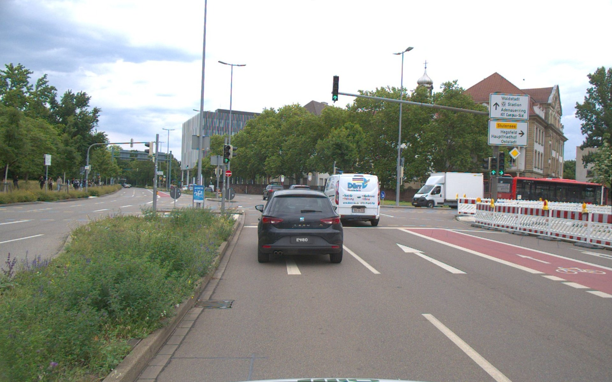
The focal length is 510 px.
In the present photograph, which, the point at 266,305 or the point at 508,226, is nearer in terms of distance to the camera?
the point at 266,305

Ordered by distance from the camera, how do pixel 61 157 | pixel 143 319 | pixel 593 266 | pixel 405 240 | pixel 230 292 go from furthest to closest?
pixel 61 157, pixel 405 240, pixel 593 266, pixel 230 292, pixel 143 319

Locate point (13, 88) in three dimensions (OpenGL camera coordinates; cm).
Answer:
(-3847, 1236, -6663)

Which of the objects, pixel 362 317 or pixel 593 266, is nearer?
pixel 362 317

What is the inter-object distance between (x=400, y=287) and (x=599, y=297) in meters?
2.96

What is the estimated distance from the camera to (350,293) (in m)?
7.80

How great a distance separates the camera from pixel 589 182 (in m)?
44.7

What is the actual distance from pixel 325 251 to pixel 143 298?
475cm

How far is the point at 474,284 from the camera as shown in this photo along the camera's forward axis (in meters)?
8.55

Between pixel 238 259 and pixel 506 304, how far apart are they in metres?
5.87

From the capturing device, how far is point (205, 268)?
7.90 metres

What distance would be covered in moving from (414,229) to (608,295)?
11445mm

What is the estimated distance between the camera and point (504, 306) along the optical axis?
6997mm

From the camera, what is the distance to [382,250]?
510 inches

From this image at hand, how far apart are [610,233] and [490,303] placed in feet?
50.4

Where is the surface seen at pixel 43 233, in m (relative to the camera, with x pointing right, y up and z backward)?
(-7.84, -1.27, -15.12)

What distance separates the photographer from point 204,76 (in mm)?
27455

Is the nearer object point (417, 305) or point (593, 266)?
point (417, 305)

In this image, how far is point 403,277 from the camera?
362 inches

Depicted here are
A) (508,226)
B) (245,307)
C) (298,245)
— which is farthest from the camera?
(508,226)

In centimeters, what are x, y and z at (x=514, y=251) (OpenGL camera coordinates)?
(518, -155, -1309)

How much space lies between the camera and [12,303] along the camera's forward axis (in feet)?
17.7

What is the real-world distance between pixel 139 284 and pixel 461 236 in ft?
45.4
